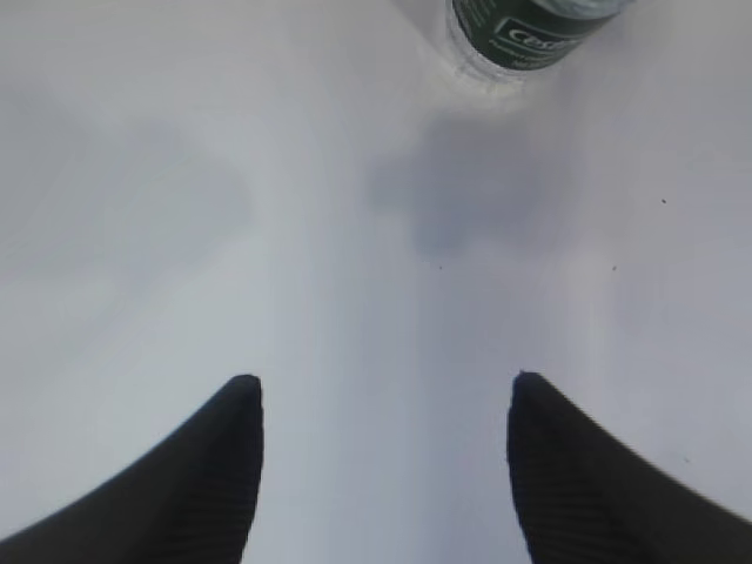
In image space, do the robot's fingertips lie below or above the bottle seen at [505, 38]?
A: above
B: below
B
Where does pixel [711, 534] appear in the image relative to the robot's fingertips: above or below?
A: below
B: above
A
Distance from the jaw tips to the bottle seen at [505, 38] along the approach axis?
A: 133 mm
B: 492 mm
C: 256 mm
A
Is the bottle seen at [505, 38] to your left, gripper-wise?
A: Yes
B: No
B
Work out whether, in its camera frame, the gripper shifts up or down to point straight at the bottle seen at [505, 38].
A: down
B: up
B
